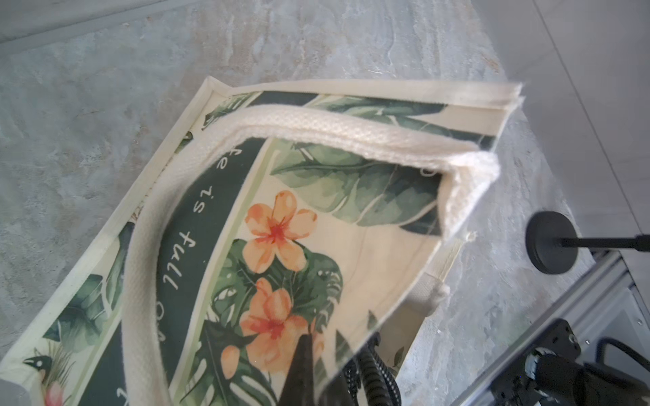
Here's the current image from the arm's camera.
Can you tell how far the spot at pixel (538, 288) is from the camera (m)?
0.430
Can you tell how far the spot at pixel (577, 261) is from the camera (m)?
0.460
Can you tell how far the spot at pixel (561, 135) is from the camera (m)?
0.474
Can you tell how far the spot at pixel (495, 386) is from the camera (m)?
0.381
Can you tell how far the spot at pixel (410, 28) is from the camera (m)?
0.412
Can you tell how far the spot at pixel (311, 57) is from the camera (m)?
0.362
